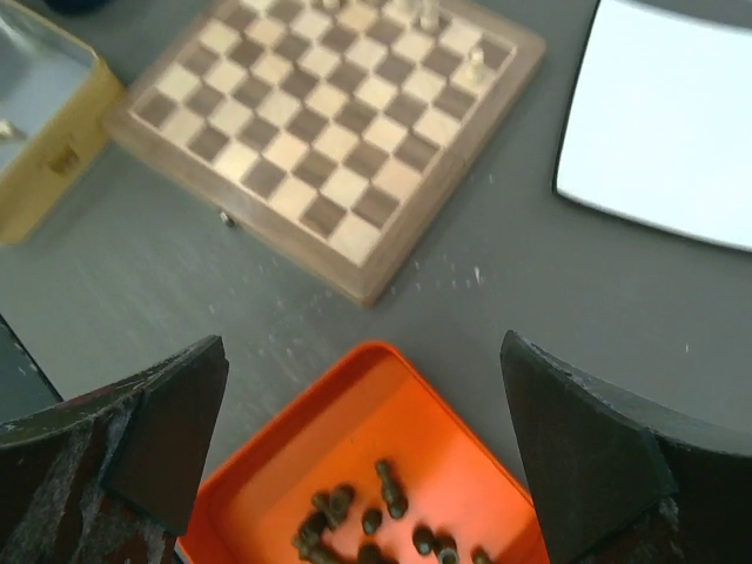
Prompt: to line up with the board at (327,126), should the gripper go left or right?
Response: left

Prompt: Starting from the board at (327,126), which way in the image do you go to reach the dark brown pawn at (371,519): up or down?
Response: down

